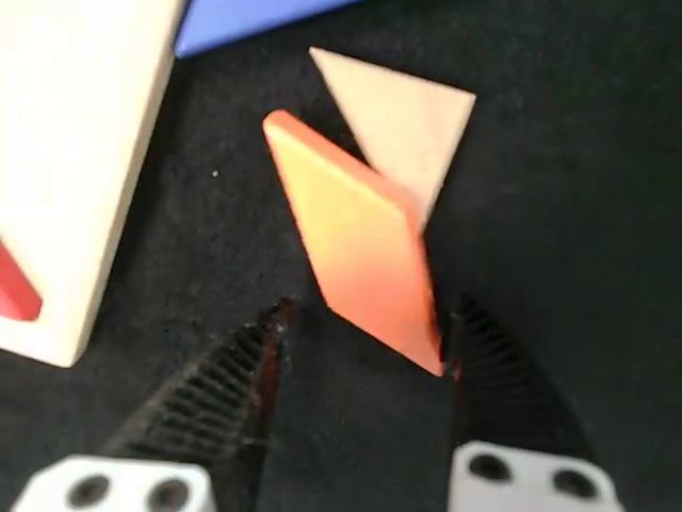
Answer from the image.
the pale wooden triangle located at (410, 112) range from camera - 4.5 in
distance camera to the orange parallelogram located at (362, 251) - 4.7 in
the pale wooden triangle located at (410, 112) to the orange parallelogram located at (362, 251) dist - 1.4 in
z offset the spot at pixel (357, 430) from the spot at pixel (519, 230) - 0.8 in
